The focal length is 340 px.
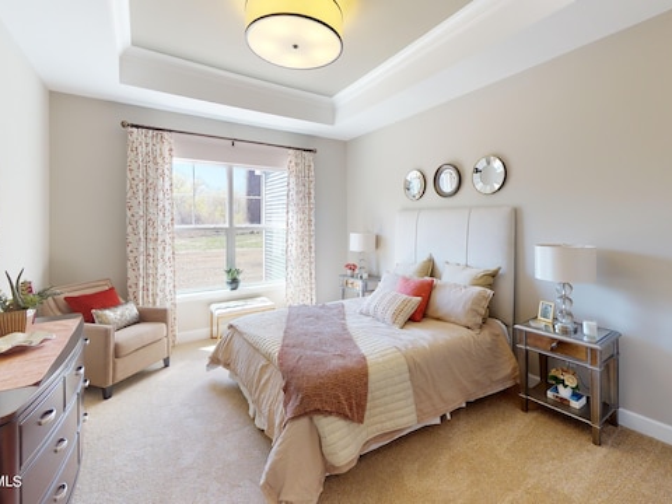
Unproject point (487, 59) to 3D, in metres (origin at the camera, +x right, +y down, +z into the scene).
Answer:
(1.20, -1.51, 2.62)

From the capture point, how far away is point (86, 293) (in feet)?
10.8

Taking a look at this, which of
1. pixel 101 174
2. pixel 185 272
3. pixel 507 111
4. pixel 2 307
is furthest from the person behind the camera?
pixel 185 272

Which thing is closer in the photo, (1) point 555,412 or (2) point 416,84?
(1) point 555,412

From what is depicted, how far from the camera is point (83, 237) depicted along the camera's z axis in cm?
362

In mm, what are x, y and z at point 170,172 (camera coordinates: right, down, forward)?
(-1856, -890, 3912)

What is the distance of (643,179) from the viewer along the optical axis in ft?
7.19

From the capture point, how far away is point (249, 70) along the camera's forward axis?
3477 millimetres

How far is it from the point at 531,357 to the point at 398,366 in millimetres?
1507

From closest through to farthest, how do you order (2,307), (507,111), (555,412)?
1. (2,307)
2. (555,412)
3. (507,111)

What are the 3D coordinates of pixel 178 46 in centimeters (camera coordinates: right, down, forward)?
(-139, -182, 308)

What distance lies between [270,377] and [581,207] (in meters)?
2.57

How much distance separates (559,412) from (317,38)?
314cm

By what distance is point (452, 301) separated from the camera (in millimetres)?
2842

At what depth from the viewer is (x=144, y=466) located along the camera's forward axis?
6.74 feet

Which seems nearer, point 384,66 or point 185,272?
point 384,66

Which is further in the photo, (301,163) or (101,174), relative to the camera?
(301,163)

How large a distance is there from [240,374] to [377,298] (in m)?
1.30

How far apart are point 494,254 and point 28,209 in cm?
390

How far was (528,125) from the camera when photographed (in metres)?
2.81

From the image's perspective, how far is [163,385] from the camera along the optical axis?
3063 mm

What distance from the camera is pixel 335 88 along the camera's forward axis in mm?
3906

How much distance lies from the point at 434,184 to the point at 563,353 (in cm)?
210
